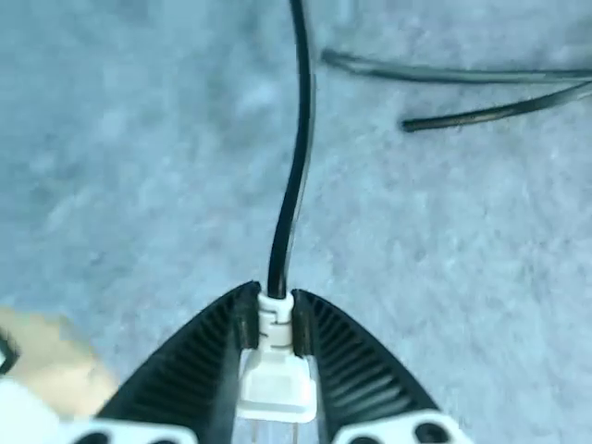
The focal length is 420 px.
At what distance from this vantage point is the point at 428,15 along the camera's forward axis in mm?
173

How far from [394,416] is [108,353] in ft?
0.460

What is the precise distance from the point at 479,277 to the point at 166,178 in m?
0.161

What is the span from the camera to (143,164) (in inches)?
6.31

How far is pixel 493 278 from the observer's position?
219 millimetres

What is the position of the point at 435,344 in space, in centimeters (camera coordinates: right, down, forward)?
(6.8, 6.4, 22.1)

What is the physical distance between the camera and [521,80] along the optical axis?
0.627 feet

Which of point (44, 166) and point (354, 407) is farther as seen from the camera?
point (44, 166)

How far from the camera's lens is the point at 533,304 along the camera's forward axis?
232mm

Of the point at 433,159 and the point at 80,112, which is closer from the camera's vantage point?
the point at 80,112

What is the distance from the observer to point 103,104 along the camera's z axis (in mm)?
151

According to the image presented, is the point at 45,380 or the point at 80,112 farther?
the point at 45,380

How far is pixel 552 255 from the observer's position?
226 mm

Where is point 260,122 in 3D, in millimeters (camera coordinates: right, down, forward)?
(-19, -40, 167)

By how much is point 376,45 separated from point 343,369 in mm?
132

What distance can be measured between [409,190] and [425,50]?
0.060 metres

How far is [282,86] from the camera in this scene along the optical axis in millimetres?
166
